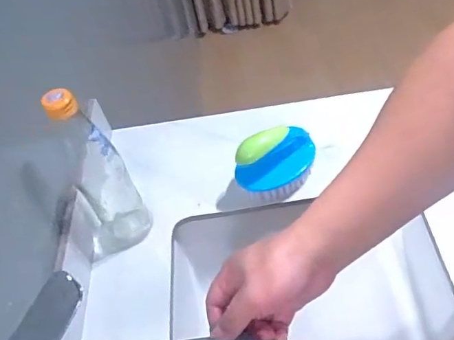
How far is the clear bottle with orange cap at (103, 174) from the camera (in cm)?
50.8
